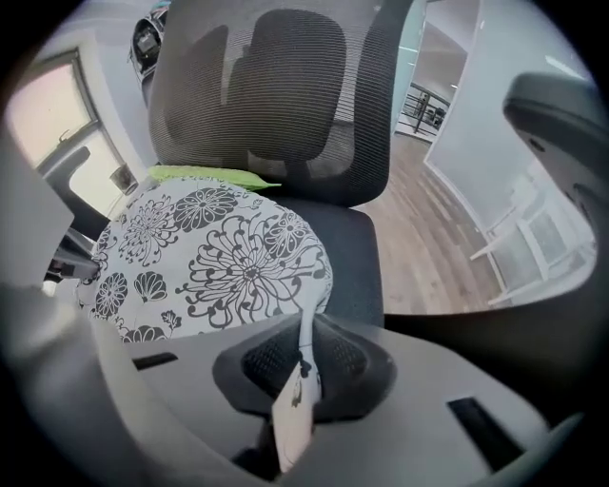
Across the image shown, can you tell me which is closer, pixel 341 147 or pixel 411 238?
pixel 341 147

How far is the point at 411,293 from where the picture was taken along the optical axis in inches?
22.50

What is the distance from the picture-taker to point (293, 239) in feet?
0.491

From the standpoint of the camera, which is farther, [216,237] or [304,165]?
[304,165]

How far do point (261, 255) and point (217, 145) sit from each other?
0.222 m

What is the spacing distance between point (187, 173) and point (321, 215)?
0.922 ft

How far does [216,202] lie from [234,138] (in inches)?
4.74

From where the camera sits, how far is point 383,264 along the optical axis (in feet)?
2.147

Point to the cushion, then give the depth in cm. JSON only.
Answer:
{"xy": [209, 256], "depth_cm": 14.4}

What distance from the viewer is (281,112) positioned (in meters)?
0.152

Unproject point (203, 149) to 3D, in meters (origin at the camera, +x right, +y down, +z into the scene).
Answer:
(-0.195, -0.178, 0.206)

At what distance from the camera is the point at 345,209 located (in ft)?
0.692

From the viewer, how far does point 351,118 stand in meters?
0.136

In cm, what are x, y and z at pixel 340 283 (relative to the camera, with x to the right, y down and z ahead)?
(3.4, 4.1, 14.5)

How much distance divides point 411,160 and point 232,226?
2.034 m

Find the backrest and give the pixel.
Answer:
(277,86)

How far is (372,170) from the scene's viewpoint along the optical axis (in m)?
0.178

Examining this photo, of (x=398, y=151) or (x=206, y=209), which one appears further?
(x=398, y=151)

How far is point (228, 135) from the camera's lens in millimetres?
186
